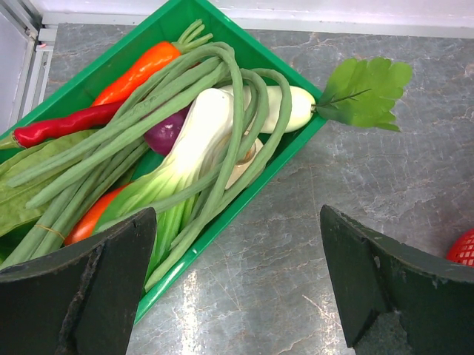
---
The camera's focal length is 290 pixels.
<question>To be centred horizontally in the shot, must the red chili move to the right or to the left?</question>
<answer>Right</answer>
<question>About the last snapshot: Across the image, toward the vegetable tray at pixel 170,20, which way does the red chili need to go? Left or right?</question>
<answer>Right</answer>
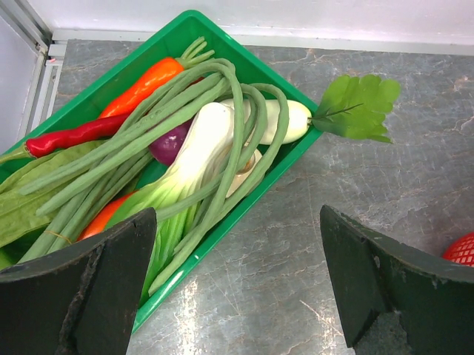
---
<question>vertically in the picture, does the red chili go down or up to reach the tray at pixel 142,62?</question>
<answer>Up</answer>
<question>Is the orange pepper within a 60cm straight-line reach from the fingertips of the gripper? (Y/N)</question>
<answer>Y</answer>
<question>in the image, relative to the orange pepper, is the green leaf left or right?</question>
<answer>Right</answer>
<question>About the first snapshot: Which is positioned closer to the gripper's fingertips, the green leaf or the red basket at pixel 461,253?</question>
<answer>The green leaf</answer>
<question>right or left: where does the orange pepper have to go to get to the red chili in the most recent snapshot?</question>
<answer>Left</answer>
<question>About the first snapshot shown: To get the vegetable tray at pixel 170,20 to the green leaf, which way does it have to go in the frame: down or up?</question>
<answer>Down</answer>
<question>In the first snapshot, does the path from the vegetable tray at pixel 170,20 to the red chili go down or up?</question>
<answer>Down</answer>
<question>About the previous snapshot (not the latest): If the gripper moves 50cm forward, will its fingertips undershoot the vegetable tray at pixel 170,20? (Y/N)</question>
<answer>N</answer>
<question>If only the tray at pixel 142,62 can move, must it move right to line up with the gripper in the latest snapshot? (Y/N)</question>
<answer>Y</answer>
